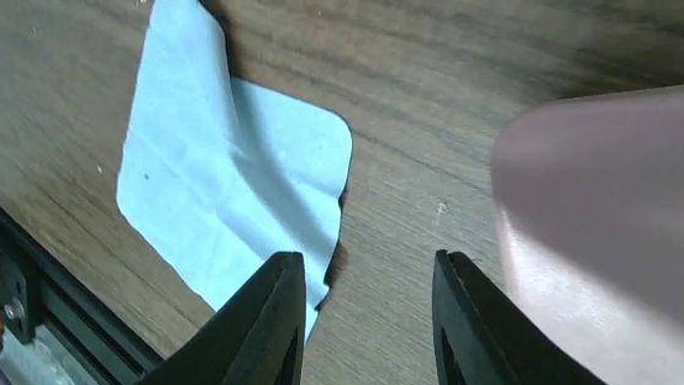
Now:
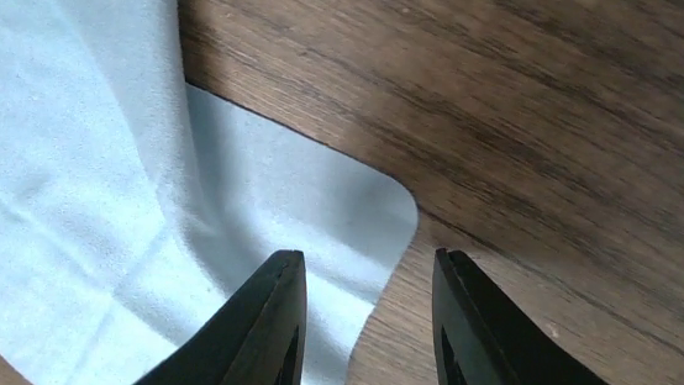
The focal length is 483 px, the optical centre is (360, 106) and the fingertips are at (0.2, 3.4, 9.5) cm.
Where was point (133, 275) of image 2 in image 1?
[226, 203]
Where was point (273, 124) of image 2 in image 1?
[273, 92]
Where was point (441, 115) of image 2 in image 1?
[349, 68]
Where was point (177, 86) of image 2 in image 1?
[225, 79]
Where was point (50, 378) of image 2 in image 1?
[197, 283]
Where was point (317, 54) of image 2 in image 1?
[287, 47]
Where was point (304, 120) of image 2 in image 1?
[286, 85]
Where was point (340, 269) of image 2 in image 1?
[319, 179]
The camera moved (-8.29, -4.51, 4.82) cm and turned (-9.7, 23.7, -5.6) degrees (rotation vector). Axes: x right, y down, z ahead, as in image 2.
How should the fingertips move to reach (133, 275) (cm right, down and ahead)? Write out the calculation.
Same point in image 1: (226, 203)
Lens distortion: small
Corrected for the turn = (226, 203) rotated by (9.7, -23.7, 5.6) degrees = (-36, 104)
Disparity in y = 104 - 275 = -171 px
Pixels from centre = 104 - 106 = -2 px
Depth = (focal length * move down - pixels from centre * move ahead) / disparity = (483 * (-4.51) - (-2) * 4.82) / (-171) = (-2178.33 - (-9.64)) / (-171) = -2168.69 / (-171) = 12.7 cm
Right of the camera = (x - centre x) * depth / focal length = (133 - 360) * 12.7 / 483 = -6.0 cm
Down from the camera = (y - centre y) * depth / focal length = (275 - 106) * 12.7 / 483 = 4.4 cm
Offset = (right, down, depth) - fingertips = (-6.0, 4.4, 12.7) - (0.2, 3.4, 9.5) = (-6.2, 1.0, 3.2) cm
Would the fingertips close on that exact spot? no
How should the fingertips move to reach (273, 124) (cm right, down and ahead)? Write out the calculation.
Same point in image 1: (273, 92)
Lens distortion: small
Corrected for the turn = (273, 92) rotated by (9.7, -23.7, 5.6) degrees = (37, -24)
Disparity in x = 37 - 273 = -236 px
Pixels from centre = 37 - 360 = -323 px
Depth = (focal length * move right - pixels from centre * move ahead) / disparity = (483 * (-8.29) - (-323) * 4.82) / (-236) = (-4004.07 - (-1556.86)) / (-236) = -2447.21 / (-236) = 10.4 cm
Right of the camera = (x - centre x) * depth / focal length = (273 - 360) * 10.4 / 483 = -1.9 cm
Down from the camera = (y - centre y) * depth / focal length = (124 - 106) * 10.4 / 483 = 0.4 cm
Offset = (right, down, depth) - fingertips = (-1.9, 0.4, 10.4) - (0.2, 3.4, 9.5) = (-2.1, -3.0, 0.9) cm
Would the fingertips close on that exact spot? no
